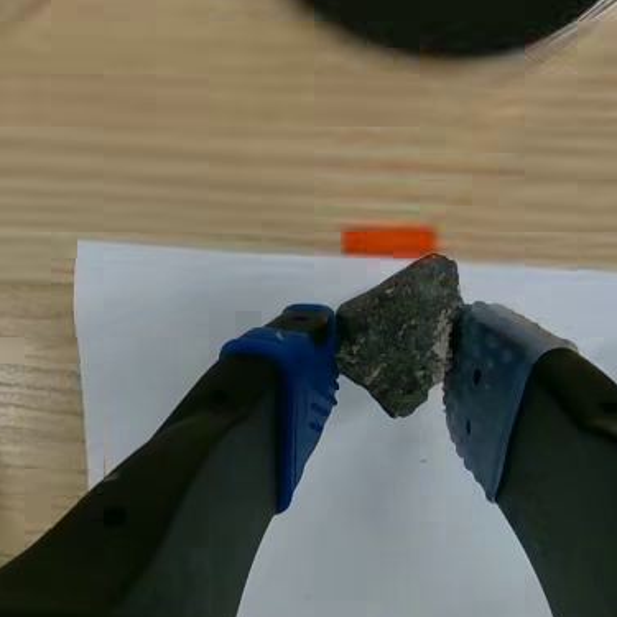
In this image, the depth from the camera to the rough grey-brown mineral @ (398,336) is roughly 13 cm.
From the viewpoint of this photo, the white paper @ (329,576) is 16 cm away.
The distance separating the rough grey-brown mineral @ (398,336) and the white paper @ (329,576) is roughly 7 cm.
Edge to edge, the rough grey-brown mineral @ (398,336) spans 2 cm.
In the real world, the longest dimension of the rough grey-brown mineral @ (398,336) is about 3 cm.
